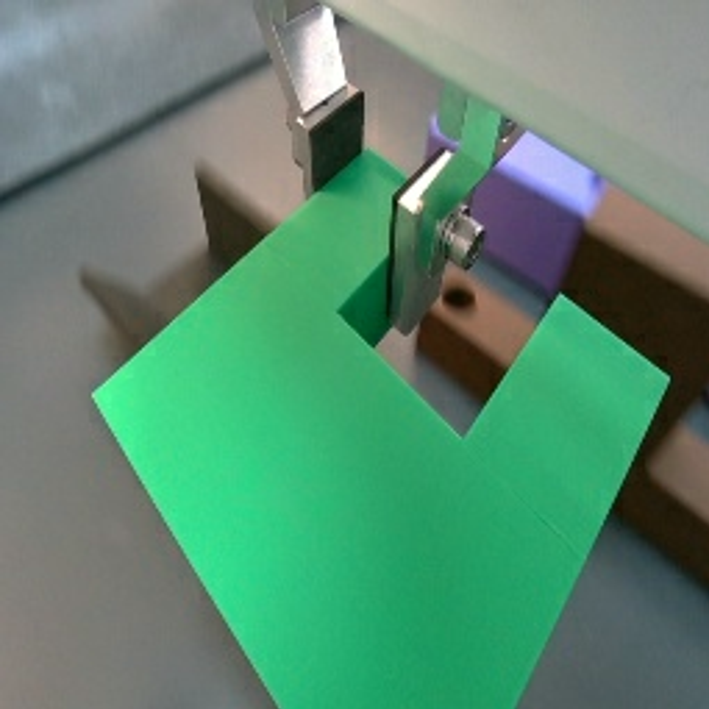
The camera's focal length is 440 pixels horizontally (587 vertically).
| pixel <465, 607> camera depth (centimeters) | 9 |
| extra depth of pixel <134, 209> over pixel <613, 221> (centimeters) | 16 |
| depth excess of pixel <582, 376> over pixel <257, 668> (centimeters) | 3 |
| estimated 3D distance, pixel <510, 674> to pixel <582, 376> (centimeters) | 6 |
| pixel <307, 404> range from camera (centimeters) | 11 |
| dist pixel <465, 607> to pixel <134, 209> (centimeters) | 32 |
